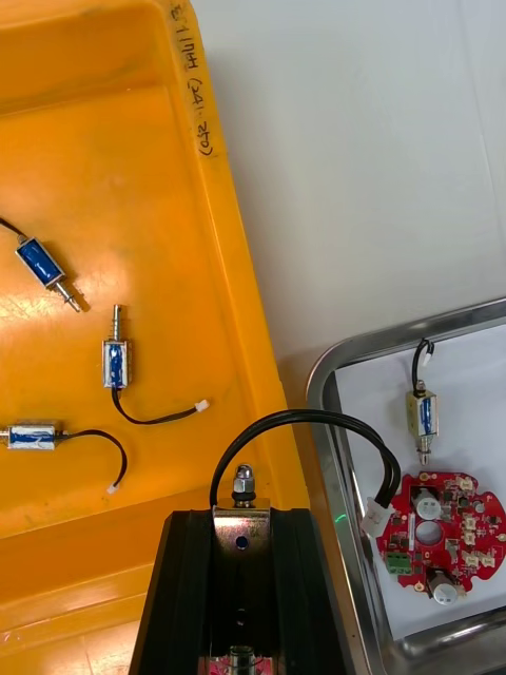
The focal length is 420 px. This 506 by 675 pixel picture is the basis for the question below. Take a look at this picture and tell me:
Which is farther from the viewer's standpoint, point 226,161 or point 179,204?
point 179,204

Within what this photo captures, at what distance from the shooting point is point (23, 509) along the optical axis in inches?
10.96

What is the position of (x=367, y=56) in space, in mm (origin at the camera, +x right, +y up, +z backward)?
(84, 183, -276)

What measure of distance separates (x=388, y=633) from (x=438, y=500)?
0.12 m

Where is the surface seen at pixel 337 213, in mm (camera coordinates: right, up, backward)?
(65, 77, -282)

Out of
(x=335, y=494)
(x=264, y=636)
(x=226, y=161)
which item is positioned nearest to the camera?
(x=264, y=636)

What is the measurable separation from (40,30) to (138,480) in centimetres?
26.5

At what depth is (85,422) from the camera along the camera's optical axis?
277mm

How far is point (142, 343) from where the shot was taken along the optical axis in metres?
0.28

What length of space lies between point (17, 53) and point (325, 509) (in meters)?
0.33

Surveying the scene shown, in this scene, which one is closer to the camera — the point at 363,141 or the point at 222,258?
the point at 222,258

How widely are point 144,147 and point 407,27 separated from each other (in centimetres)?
19.5

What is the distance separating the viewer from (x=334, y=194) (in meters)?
0.28

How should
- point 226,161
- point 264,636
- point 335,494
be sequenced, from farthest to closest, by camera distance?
1. point 335,494
2. point 226,161
3. point 264,636

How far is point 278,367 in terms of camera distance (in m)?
0.28

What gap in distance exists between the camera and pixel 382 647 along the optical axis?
0.29 meters

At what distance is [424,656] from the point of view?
0.30 m

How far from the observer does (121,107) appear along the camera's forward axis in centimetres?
26.5

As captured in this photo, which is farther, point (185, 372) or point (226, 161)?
point (185, 372)

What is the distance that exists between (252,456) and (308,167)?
0.658 feet

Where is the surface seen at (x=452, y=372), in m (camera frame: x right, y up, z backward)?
(0.149, -0.033, -0.294)

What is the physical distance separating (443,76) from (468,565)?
34.1cm

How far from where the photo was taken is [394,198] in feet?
0.93
